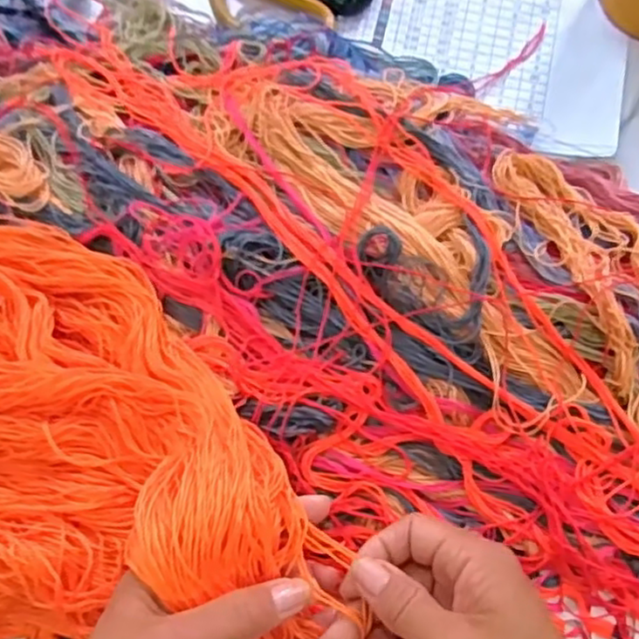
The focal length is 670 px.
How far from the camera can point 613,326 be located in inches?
14.07

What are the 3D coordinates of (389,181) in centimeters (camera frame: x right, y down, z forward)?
(4.6, -7.9, 42.7)

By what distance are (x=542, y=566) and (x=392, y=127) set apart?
0.27 metres

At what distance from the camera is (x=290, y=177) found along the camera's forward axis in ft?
1.38

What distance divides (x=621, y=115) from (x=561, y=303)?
16.4 cm

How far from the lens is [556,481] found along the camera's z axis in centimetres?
33.4

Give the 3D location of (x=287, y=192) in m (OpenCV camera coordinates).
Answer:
(-0.014, -0.068, 0.415)

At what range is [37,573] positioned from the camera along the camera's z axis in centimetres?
32.2

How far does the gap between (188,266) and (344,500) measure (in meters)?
0.15

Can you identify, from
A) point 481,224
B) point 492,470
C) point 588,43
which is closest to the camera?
point 492,470

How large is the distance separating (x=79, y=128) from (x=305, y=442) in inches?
9.02

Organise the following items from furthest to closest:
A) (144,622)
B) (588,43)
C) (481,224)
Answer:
(588,43) → (481,224) → (144,622)

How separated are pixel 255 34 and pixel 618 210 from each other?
0.844 feet

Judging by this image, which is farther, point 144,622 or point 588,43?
point 588,43

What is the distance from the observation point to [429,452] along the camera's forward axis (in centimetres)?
35.6

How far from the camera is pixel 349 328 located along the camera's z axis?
37.4 cm

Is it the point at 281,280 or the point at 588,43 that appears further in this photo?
the point at 588,43

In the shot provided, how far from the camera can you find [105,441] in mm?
352

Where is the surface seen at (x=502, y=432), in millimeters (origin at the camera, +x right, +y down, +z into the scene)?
(101, 62, 355)

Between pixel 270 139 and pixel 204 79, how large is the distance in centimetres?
7.0

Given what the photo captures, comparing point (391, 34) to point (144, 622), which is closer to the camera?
point (144, 622)

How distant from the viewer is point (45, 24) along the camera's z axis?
0.52 metres

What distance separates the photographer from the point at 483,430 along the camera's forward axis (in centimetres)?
36.0
